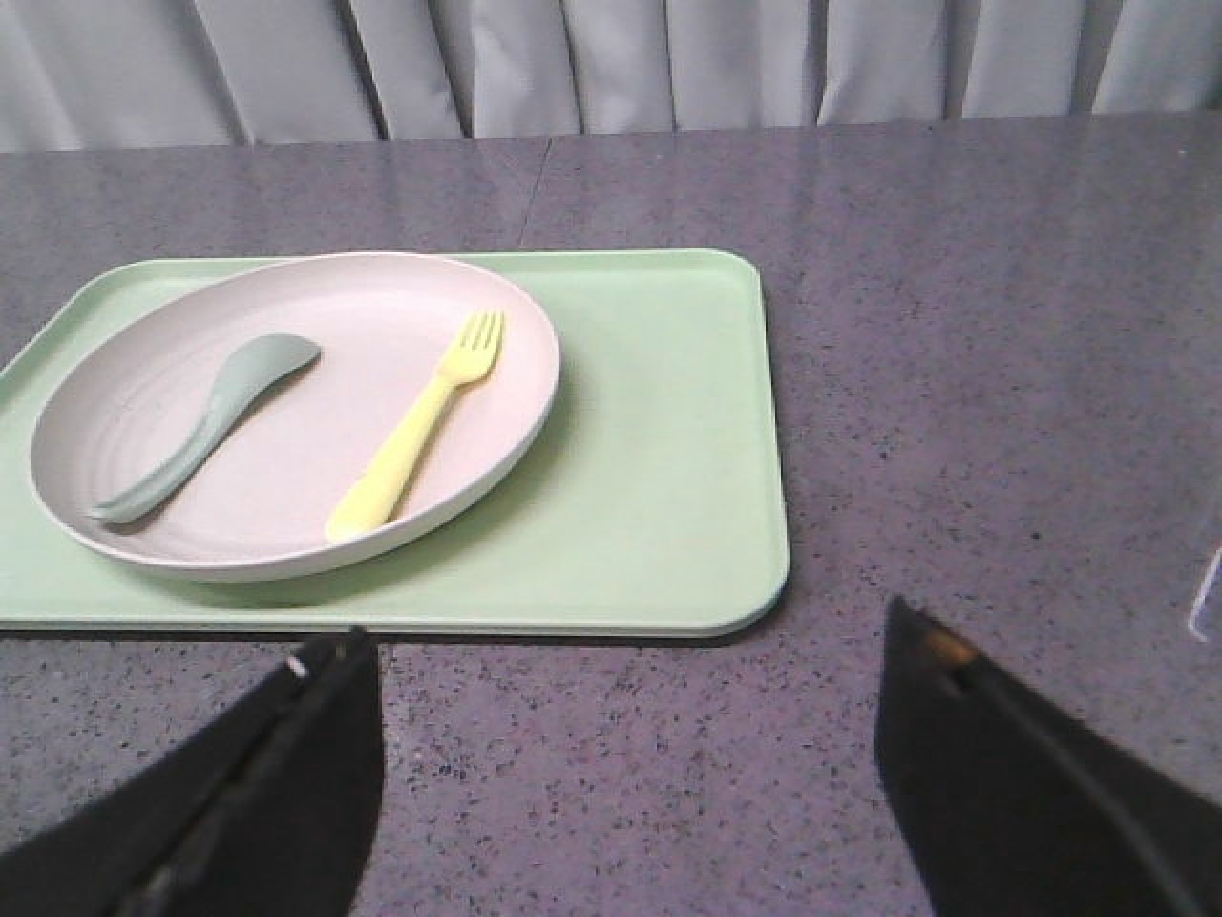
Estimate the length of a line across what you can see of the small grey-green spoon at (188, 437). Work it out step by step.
True span: about 12.4 cm
Edges: (102, 520), (294, 337)
Apparent span = sqrt((294 - 102)^2 + (520 - 337)^2) = 265 px
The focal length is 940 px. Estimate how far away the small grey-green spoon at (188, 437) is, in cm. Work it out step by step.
Depth = focal length * true span / apparent span = 940 * 12.4 / 265 = 44.0 cm
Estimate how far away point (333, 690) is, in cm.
9.9
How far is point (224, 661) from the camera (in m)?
0.34
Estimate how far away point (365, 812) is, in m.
0.11
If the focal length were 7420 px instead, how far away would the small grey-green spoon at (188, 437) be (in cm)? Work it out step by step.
Depth = focal length * true span / apparent span = 7420 * 12.4 / 265 = 347.2 cm
